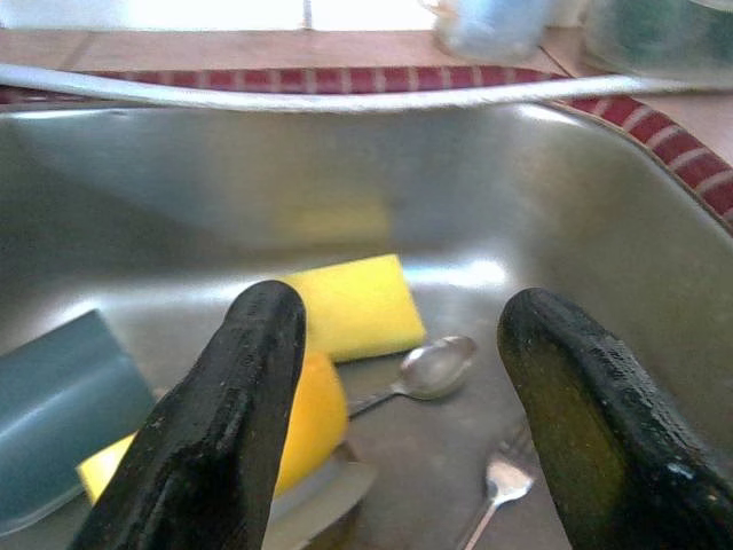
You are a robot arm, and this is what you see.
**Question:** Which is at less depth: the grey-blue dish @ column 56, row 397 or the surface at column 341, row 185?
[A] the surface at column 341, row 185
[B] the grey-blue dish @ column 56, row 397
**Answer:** B

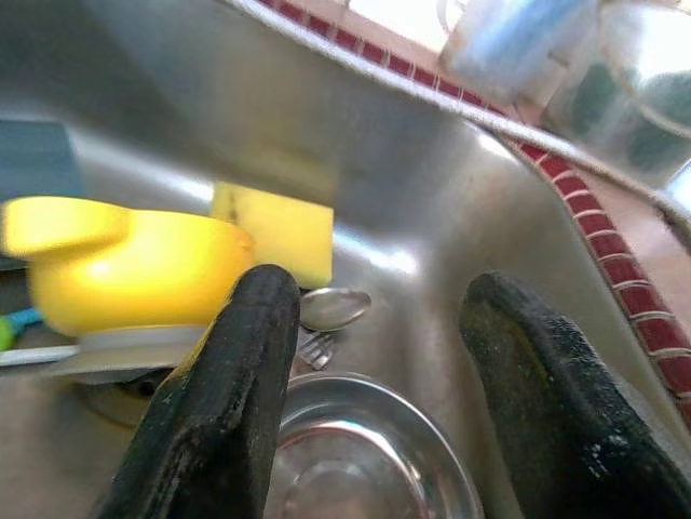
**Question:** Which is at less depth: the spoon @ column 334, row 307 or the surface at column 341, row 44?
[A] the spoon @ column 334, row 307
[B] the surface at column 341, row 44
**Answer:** B

